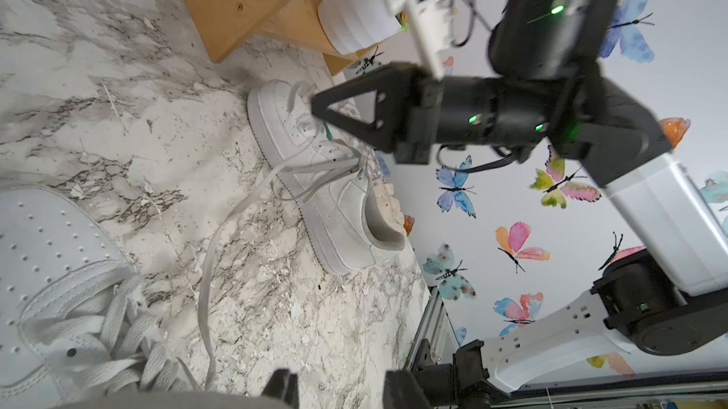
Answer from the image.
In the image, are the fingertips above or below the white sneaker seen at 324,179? In the image, the fingertips are below the white sneaker seen at 324,179.
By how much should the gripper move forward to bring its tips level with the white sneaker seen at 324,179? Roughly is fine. The white sneaker seen at 324,179: 0.33 meters.
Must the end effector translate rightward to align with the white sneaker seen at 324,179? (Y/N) N
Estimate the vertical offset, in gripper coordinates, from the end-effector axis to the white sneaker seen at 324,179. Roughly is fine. Go 0.09 meters down.
